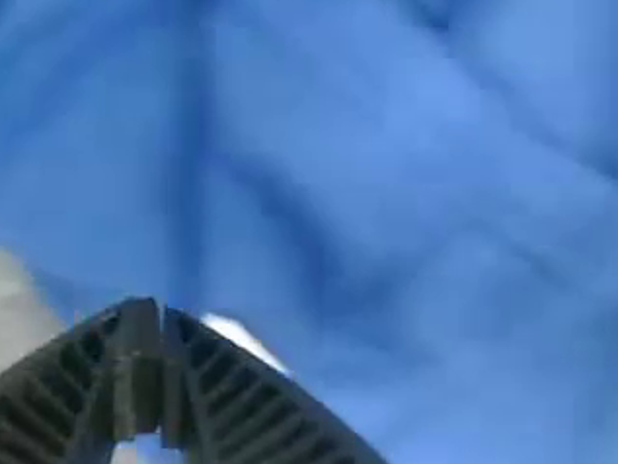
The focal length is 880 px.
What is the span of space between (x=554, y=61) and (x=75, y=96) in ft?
0.327

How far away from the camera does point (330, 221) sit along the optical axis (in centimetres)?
19.5

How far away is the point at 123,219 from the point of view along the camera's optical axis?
0.189 meters

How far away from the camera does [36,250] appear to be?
0.620ft

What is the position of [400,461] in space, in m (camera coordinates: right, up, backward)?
(0.022, -0.055, -0.220)

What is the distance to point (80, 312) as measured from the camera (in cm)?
19.6

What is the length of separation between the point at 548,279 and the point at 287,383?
0.110 meters

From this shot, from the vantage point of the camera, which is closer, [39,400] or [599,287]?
[39,400]

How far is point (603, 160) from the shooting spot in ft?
0.645

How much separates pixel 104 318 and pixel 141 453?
0.317 ft

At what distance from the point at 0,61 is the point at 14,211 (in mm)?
33

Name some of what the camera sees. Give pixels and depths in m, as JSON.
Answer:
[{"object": "blue shirt", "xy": [416, 106], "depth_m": 0.187}]

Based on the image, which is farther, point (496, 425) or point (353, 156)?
point (496, 425)

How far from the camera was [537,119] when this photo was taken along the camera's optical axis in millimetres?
192

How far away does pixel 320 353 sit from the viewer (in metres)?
0.206

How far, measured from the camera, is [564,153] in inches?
7.68

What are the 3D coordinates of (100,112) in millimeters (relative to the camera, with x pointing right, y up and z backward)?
(-44, 25, -180)

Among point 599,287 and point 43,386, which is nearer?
point 43,386
